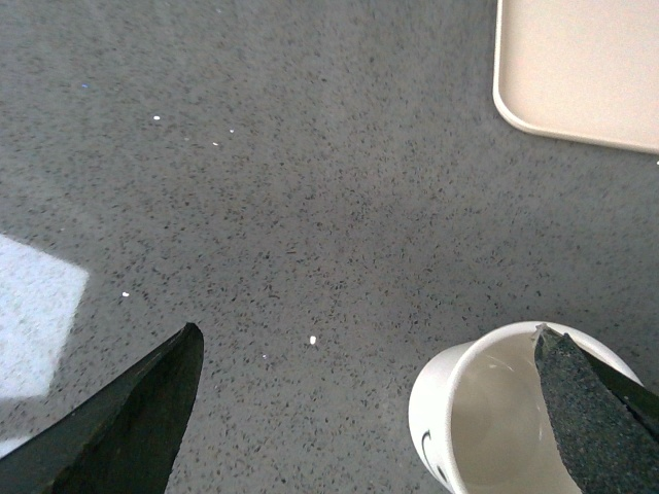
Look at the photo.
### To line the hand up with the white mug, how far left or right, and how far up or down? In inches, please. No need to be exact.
The move is 3 inches right and 6 inches down.

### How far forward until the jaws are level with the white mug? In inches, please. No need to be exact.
Approx. 3 inches.

